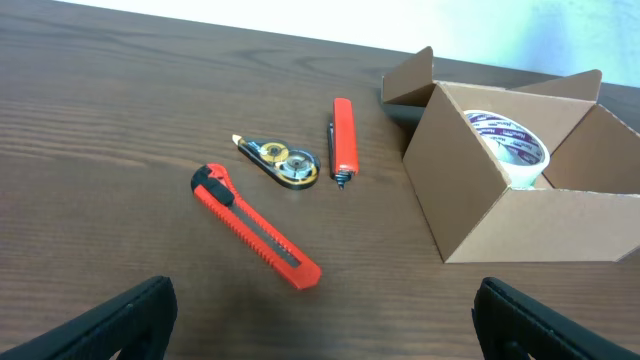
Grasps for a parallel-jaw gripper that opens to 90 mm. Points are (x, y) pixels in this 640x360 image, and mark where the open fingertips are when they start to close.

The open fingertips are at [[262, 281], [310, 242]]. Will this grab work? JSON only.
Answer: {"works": false, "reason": "off_balance"}

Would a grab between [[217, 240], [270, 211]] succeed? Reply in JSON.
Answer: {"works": true}

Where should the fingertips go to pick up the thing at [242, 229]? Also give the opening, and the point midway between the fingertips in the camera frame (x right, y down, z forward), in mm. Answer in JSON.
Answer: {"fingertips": [[222, 241], [270, 213]], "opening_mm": 47, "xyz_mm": [-62, 38, 268]}

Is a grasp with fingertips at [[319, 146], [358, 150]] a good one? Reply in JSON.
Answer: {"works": true}

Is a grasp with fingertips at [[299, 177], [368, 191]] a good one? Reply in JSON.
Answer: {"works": false, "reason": "off_balance"}

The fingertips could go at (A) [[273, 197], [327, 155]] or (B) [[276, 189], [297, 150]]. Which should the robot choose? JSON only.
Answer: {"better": "B", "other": "blocked"}

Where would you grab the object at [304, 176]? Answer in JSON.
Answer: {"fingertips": [[291, 200], [301, 146]]}

